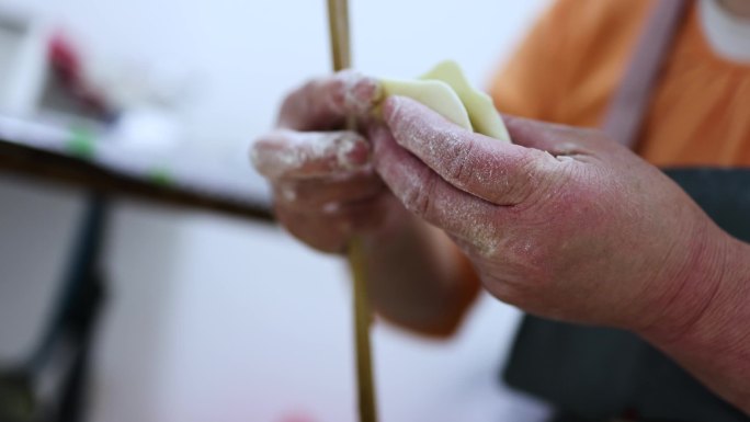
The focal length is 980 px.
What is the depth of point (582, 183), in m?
0.355
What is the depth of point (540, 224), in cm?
35.7
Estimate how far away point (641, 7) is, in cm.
55.3
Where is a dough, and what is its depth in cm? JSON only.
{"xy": [452, 99], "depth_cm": 38.4}
